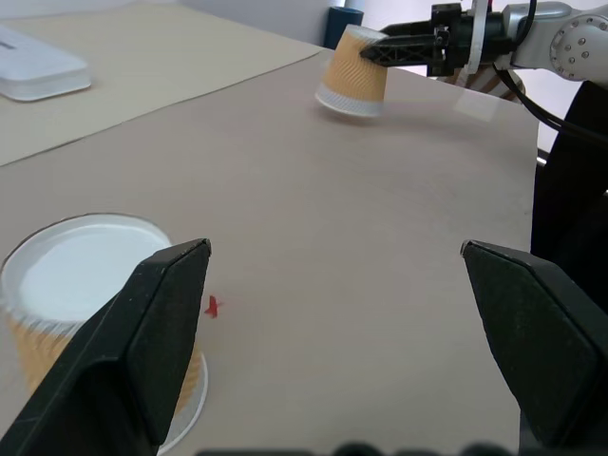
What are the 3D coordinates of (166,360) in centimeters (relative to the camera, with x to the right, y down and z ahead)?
(-2.6, 2.5, 7.1)

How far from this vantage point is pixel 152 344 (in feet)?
0.216

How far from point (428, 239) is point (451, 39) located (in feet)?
0.718

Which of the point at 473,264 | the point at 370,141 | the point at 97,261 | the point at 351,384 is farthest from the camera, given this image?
the point at 370,141

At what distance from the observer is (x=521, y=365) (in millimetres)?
75

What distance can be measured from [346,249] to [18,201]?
23.1 cm

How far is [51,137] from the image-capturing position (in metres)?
0.334

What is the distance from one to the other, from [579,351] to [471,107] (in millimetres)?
598

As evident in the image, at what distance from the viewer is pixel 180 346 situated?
0.258ft

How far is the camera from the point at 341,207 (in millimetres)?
314

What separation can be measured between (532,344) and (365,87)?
1.310 feet

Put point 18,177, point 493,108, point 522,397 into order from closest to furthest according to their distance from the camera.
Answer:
1. point 522,397
2. point 18,177
3. point 493,108

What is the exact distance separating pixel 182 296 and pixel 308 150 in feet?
1.046

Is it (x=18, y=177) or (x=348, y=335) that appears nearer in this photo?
(x=348, y=335)

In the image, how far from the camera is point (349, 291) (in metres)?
0.241

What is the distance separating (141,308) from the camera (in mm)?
65

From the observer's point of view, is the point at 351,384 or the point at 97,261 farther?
the point at 351,384

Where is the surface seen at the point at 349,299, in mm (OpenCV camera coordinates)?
(29, 45, 235)

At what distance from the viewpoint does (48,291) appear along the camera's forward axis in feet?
0.380

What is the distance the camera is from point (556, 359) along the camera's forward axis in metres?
0.066

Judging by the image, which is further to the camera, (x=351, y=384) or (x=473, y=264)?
(x=351, y=384)

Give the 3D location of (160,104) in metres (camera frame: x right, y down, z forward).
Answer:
(-0.159, -0.139, 0.421)

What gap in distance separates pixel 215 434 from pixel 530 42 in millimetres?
432
